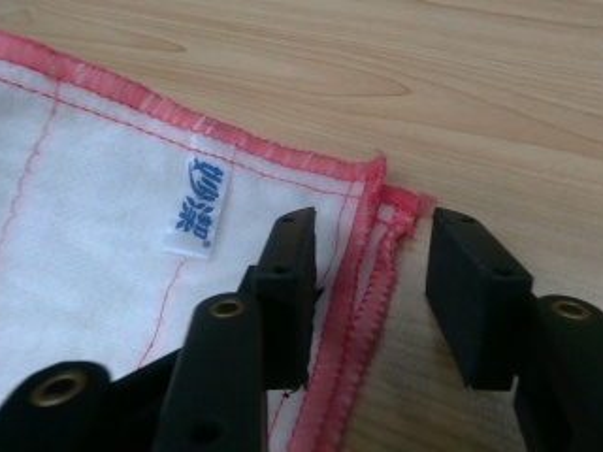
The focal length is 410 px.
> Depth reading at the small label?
4.0 inches.
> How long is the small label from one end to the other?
I'd guess 1.0 inches.
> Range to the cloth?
Somewhere near 4.7 inches.
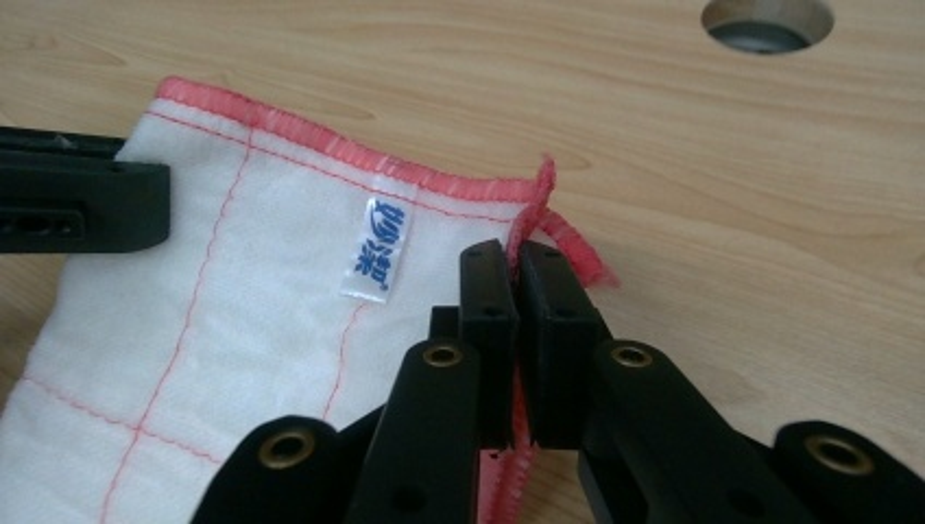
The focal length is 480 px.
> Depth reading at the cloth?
4.5 inches.
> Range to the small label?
Somewhere near 4.3 inches.
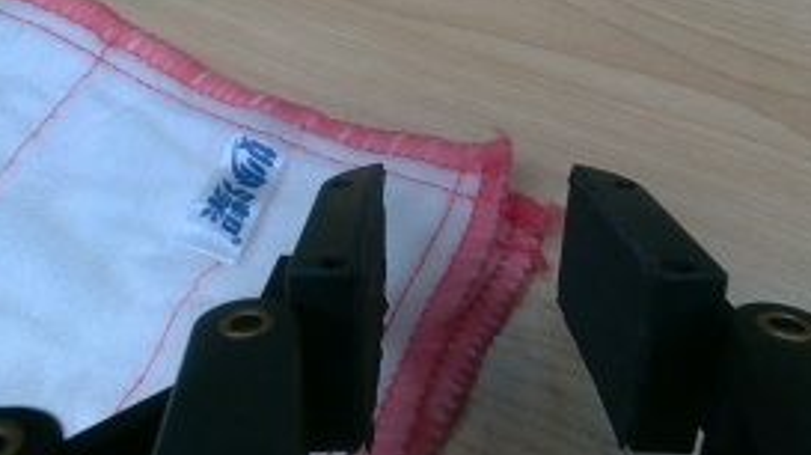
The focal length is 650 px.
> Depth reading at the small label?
5.3 inches.
